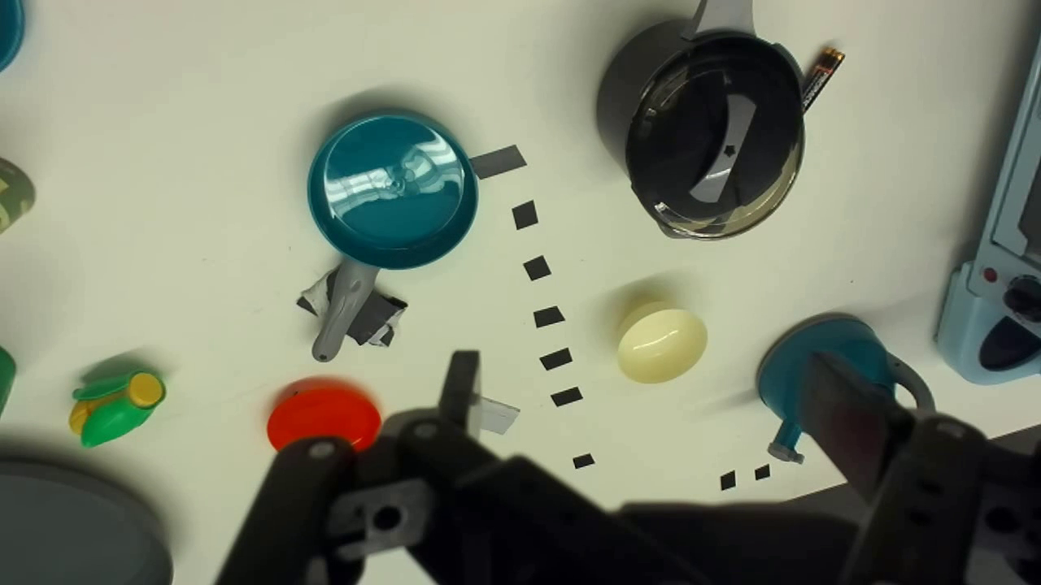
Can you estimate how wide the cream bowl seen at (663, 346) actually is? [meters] I'd say 0.076 meters.
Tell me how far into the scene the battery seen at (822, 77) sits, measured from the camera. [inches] About 16.9 inches from the camera.
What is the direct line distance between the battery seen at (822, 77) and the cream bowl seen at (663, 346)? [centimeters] I get 24.2 centimeters.
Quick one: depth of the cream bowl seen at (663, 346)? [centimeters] Close to 52.7 centimeters.
